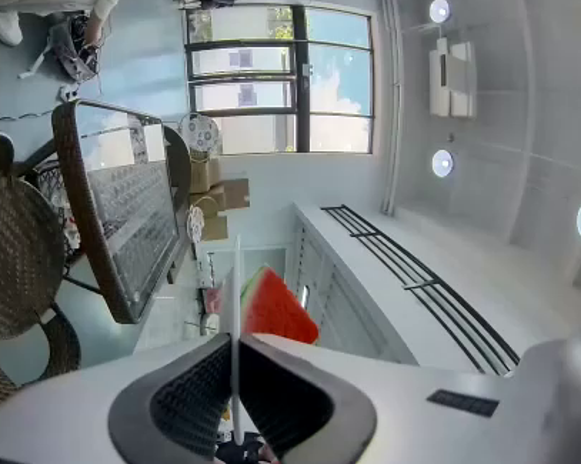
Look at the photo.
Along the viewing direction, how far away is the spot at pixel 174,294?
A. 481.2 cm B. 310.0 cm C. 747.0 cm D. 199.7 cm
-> B
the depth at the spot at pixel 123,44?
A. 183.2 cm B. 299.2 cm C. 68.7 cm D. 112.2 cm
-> D
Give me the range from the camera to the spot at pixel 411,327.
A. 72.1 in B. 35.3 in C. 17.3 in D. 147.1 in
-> A
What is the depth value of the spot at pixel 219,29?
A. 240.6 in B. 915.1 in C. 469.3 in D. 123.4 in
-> D
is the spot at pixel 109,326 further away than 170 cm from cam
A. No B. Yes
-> A
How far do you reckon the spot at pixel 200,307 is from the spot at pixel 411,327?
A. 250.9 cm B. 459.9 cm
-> B
